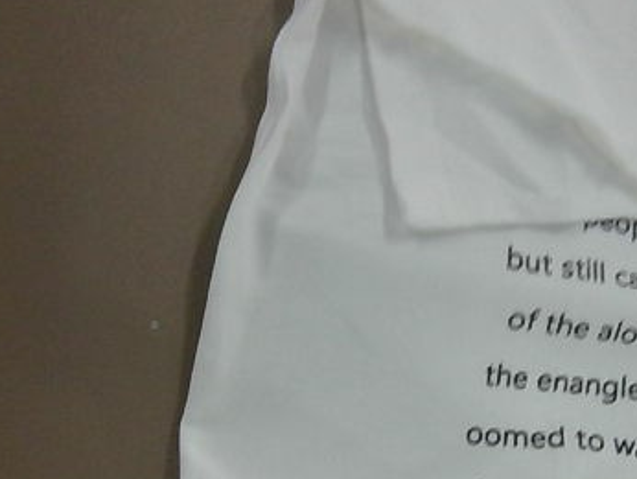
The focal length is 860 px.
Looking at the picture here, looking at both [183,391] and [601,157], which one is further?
[601,157]

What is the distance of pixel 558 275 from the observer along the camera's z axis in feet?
1.023

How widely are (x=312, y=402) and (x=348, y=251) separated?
0.055 metres

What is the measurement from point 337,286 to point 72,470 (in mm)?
110

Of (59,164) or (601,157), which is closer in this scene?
(59,164)

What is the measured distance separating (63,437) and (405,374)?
11.9 centimetres

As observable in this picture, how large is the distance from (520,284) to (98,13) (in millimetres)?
174

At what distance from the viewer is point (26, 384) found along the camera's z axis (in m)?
0.297

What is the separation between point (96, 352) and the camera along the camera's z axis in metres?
0.300

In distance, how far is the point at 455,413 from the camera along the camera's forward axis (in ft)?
0.994

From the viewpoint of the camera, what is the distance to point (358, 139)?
1.030 ft

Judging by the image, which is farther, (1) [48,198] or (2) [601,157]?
(2) [601,157]

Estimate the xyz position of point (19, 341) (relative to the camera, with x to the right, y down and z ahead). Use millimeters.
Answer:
(-100, 35, 298)

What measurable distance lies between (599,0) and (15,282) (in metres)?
0.236

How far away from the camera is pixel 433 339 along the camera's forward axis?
1.003 ft

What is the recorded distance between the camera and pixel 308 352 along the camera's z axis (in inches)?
11.96

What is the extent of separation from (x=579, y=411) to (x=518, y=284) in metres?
0.053

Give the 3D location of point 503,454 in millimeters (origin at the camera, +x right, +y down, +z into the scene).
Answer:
(67, 78, 302)

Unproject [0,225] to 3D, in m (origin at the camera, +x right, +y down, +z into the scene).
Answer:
(-0.104, -0.004, 0.299)

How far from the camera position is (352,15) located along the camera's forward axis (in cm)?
31.6

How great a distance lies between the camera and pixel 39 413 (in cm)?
29.7
